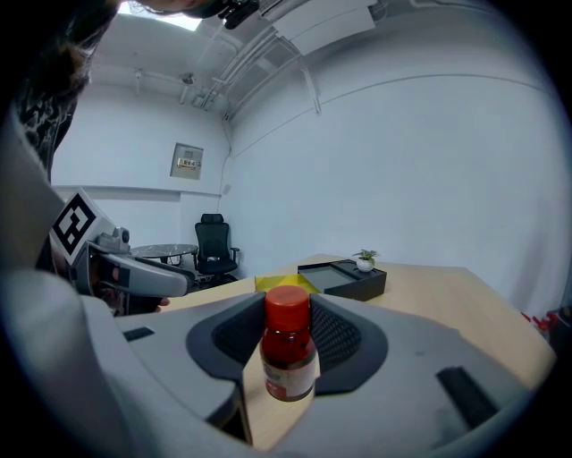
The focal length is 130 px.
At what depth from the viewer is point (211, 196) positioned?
210.0 centimetres

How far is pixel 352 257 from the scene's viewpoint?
0.92m

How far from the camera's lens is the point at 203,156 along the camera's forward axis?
1.92 m

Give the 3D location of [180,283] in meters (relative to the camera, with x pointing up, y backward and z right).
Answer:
(-0.058, -0.109, -0.108)

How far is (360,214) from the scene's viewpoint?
87.8 centimetres

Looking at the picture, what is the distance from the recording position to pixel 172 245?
4.598ft

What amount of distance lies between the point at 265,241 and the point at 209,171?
160.5cm

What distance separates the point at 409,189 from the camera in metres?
0.65

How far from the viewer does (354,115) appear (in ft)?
2.74

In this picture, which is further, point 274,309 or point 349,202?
point 349,202

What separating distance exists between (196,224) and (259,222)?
108.3 cm

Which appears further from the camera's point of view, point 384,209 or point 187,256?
point 187,256

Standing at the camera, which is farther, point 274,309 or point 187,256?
point 187,256

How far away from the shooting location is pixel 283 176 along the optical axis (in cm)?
135.2

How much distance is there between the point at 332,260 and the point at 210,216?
6.426 feet

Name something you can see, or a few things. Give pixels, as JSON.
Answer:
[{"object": "bottle", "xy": [289, 354]}]

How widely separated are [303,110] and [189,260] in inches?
99.92

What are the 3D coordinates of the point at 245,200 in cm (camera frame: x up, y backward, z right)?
(35.8, -185.2, -59.1)
